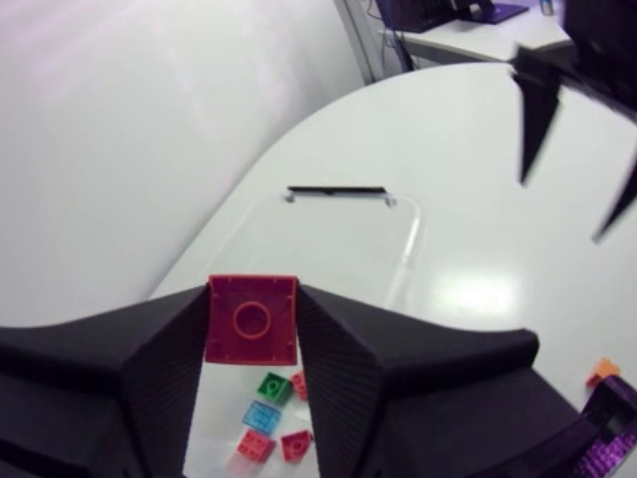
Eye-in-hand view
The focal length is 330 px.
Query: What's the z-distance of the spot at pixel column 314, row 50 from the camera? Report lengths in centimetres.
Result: 103.5 cm
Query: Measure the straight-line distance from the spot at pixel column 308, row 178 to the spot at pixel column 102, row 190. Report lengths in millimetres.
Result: 406 mm
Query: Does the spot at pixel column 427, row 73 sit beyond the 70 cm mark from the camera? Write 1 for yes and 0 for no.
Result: 1
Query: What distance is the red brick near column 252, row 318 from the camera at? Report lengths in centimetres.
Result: 10.6 cm
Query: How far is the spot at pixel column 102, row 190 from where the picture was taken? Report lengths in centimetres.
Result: 48.5 cm
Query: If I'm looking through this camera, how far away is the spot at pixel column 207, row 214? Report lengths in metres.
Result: 0.709 m
